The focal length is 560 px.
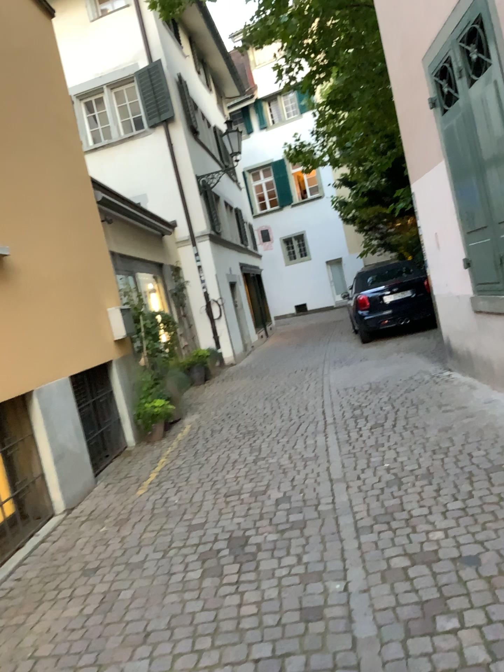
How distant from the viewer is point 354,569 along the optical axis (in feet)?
8.59

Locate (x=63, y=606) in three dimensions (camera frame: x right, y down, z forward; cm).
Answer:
(-95, 141, 285)

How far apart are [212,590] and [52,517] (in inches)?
82.9

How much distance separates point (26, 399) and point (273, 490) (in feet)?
6.40

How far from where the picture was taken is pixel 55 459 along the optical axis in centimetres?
439

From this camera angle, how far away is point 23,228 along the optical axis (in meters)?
4.66

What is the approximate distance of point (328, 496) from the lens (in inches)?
141

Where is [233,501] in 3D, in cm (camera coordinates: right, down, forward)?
(-12, 118, 386)

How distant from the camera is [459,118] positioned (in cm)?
445

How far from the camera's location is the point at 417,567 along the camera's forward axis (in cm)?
252

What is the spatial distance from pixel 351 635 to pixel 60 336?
358 centimetres

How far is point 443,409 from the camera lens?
4852 mm

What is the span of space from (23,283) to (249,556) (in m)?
2.73

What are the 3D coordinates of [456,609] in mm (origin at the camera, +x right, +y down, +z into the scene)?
(796, 1083, 2172)

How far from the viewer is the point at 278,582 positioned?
8.69 ft

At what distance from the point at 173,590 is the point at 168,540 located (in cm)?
64

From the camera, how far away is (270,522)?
3.37 meters
